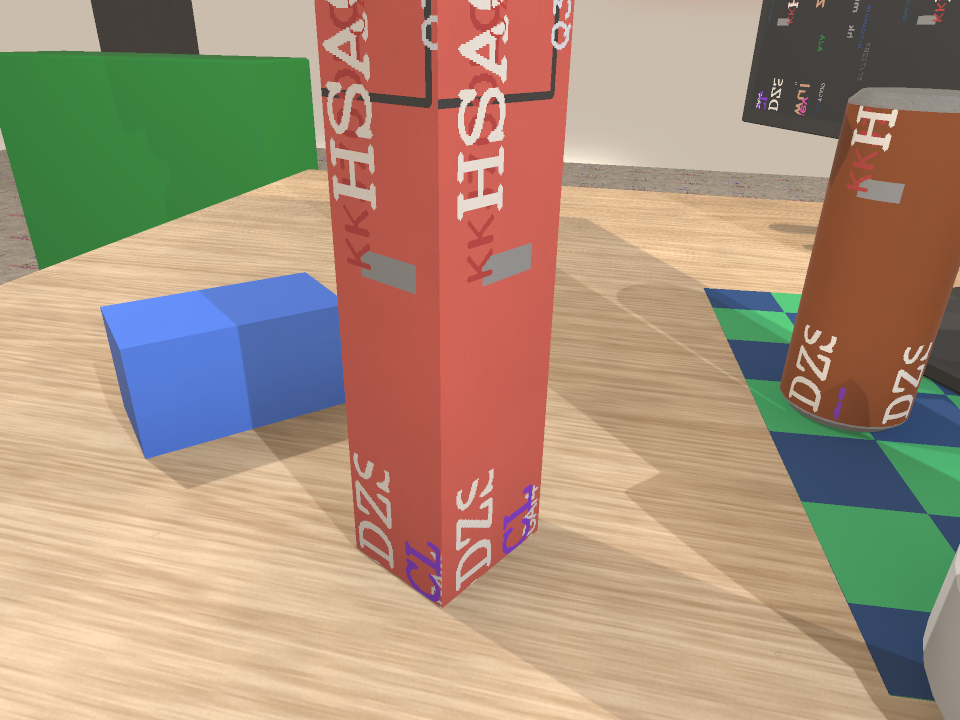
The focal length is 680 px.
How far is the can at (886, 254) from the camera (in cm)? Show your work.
Actual size ≈ 13.3 cm
Edges: (845, 429), (926, 88)
Apparent size = √((926 − 845)² + (429 − 88)²) = 350 px
Distance from the camera = focal length × actual size / apparent size = 680 × 13.3 / 350 = 25.8 cm
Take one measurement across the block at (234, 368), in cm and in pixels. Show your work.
Actual size ≈ 6.5 cm
Edges: (215, 287), (249, 429)
Apparent size = √((249 − 215)² + (429 − 287)²) = 146 px
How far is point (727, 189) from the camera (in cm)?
387.6
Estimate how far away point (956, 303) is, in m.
0.406
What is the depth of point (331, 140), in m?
0.162
